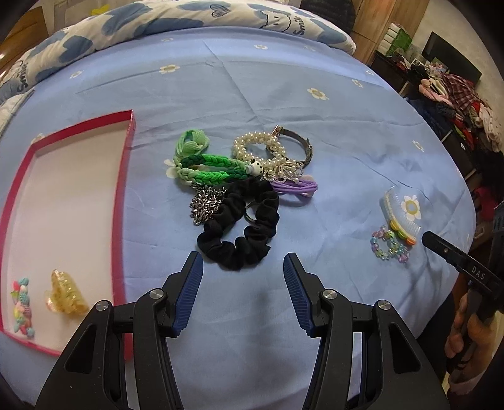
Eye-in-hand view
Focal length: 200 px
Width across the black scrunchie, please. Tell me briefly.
Somewhere near 1.9 in.
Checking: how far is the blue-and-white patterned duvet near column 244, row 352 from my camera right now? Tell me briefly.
4.7 in from the camera.
